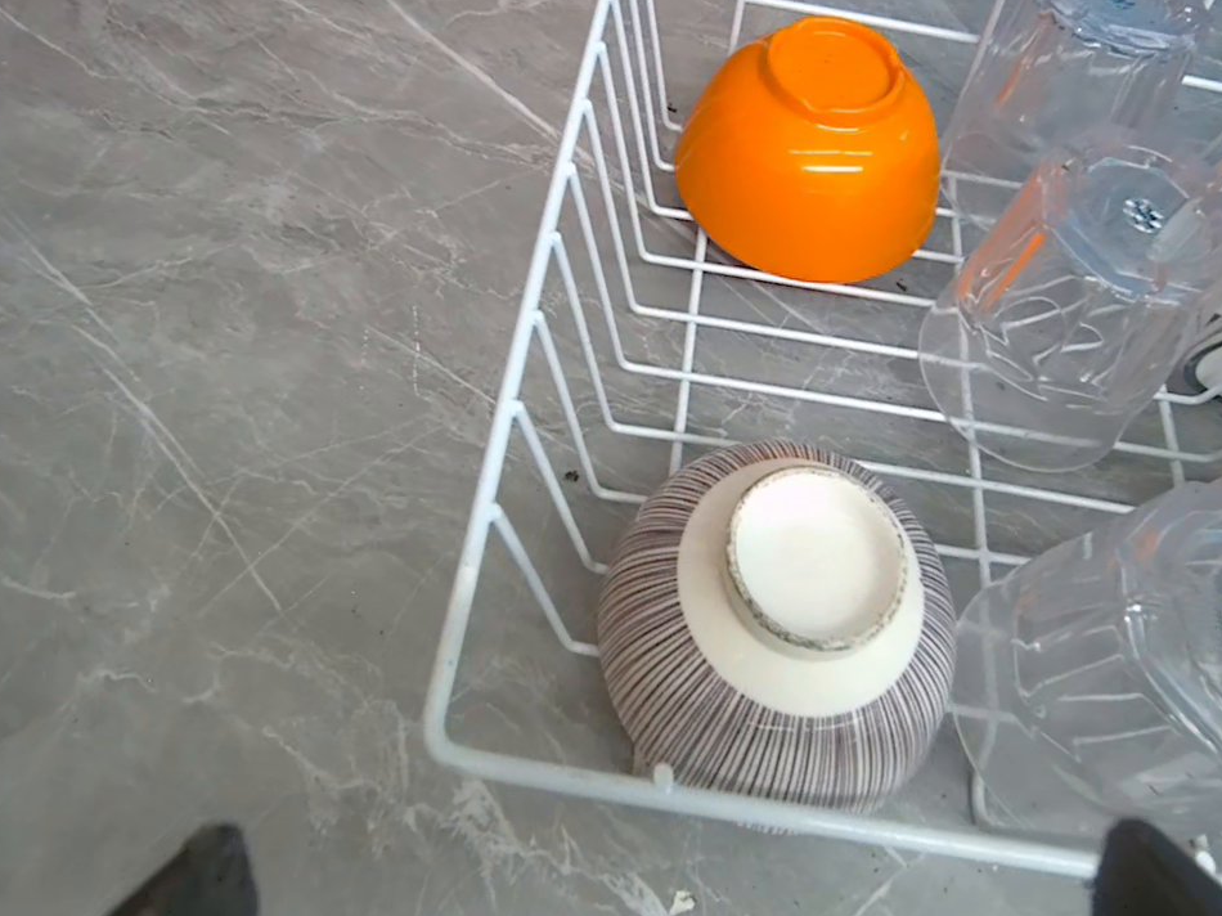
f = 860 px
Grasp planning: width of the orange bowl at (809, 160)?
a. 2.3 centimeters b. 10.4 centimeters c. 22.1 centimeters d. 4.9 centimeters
b. 10.4 centimeters

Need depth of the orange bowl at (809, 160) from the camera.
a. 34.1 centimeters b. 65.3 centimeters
a. 34.1 centimeters

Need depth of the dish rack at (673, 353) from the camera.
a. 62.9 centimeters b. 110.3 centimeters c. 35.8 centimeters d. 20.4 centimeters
c. 35.8 centimeters

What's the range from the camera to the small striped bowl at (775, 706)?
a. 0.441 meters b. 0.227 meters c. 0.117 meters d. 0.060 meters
b. 0.227 meters

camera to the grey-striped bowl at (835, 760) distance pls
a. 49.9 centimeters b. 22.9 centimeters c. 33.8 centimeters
b. 22.9 centimeters

